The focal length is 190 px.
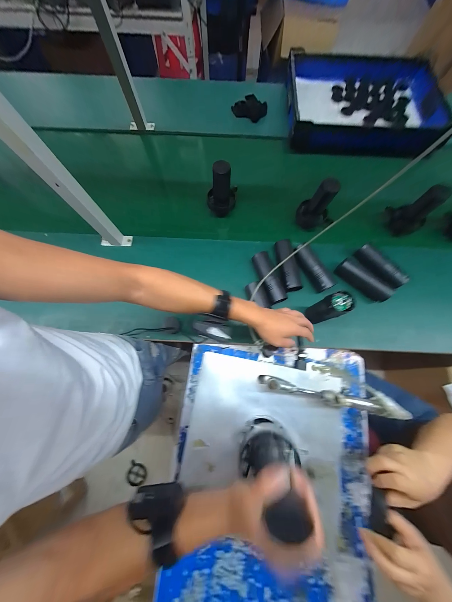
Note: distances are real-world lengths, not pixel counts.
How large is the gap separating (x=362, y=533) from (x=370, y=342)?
1.326ft

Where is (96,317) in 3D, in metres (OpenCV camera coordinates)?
(-0.400, 0.050, 0.590)

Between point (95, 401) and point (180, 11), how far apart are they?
1828 mm

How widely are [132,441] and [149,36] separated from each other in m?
2.431

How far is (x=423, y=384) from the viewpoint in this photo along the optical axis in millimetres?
934

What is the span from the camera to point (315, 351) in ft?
1.903

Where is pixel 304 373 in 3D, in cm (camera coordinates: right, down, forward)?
(17.1, 15.8, 41.4)

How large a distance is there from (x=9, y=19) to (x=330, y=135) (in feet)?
6.877

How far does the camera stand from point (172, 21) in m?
1.126

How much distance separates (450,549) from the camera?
0.388m

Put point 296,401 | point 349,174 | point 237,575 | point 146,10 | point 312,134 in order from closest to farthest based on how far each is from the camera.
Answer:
point 296,401 → point 237,575 → point 312,134 → point 349,174 → point 146,10

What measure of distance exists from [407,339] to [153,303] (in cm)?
70.9

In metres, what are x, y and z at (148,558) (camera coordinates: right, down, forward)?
(-0.099, 0.326, 0.242)

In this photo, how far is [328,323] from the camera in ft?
1.896

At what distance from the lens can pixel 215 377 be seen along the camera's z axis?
1.373 ft

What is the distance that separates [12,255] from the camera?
19.4 cm

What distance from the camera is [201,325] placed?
35.4 cm

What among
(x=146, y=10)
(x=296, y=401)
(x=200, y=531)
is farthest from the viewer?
(x=146, y=10)

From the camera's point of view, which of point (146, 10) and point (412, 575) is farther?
point (146, 10)

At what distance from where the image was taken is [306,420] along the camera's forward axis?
1.267 ft

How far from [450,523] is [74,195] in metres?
1.090

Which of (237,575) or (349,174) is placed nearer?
(237,575)

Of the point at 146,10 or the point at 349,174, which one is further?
the point at 146,10
